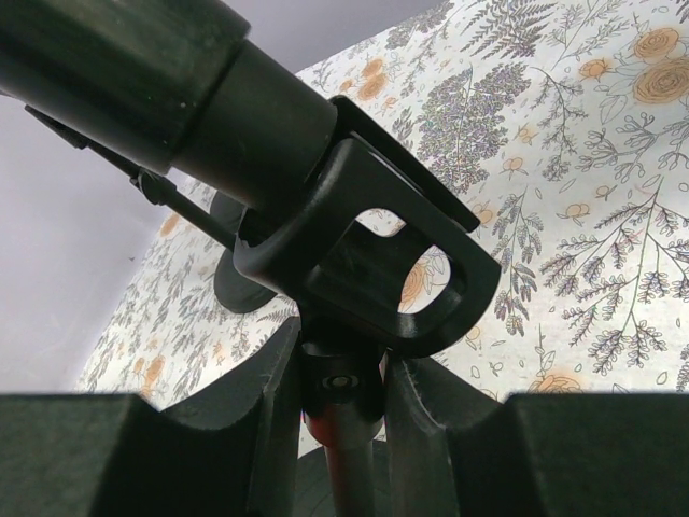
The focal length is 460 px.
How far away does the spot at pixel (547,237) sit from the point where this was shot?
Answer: roughly 11.3 in
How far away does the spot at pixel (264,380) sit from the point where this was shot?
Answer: roughly 3.6 in
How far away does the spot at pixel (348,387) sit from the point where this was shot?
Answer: roughly 4.6 in
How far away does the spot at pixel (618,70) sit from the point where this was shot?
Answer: roughly 12.6 in
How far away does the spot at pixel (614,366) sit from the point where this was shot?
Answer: roughly 8.9 in
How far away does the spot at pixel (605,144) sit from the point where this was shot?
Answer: roughly 11.7 in
